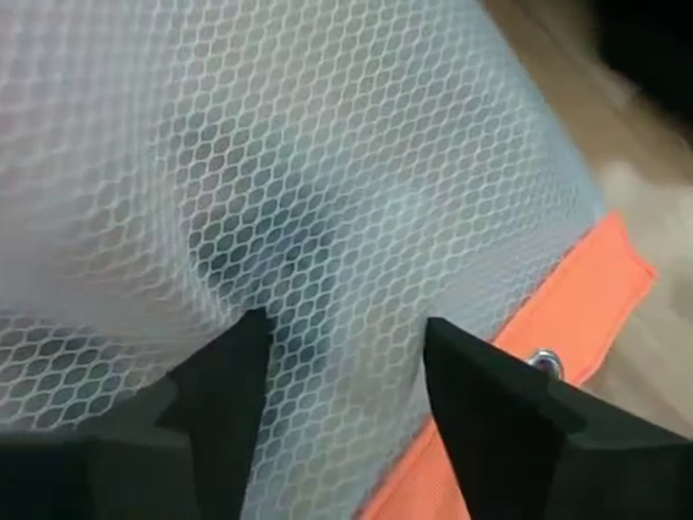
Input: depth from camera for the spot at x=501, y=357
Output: About 85 mm
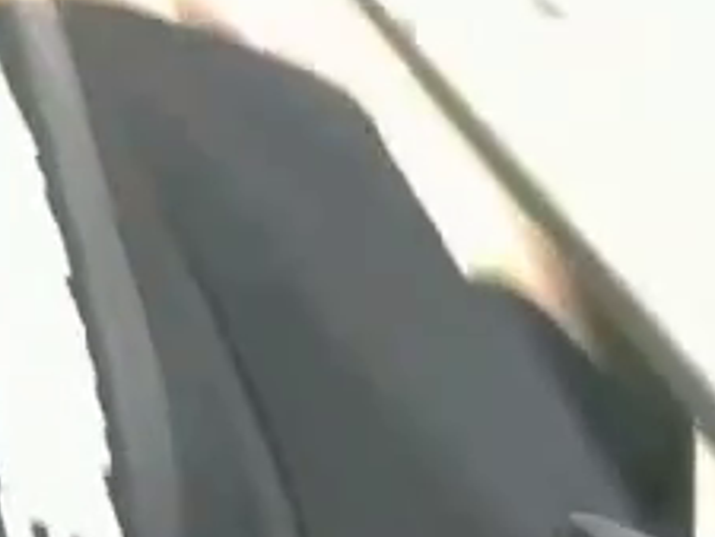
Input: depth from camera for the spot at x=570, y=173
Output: About 588 mm
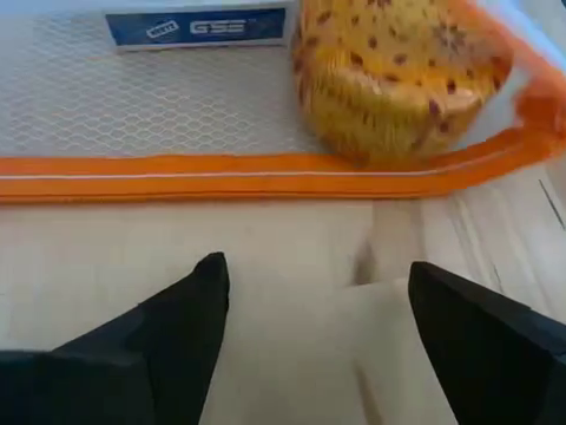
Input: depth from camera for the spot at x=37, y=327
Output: About 98 mm
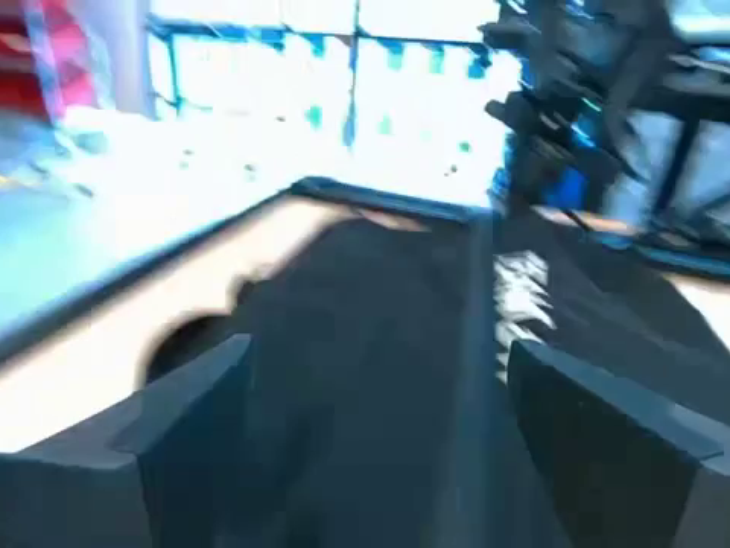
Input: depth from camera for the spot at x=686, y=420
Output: About 70 mm
